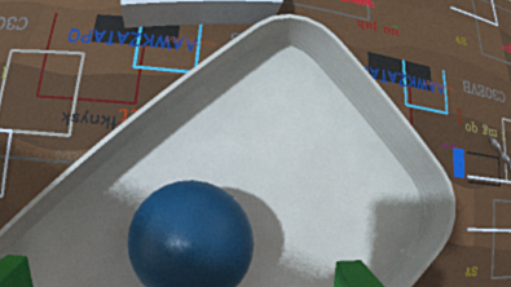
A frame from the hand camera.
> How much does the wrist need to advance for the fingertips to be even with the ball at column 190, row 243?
~1.8 in
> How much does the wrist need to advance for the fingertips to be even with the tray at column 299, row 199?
~5.0 in
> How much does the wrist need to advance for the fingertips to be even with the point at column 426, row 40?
~7.7 in
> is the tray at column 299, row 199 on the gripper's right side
Yes
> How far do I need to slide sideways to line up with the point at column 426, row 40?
Right 7.1 in
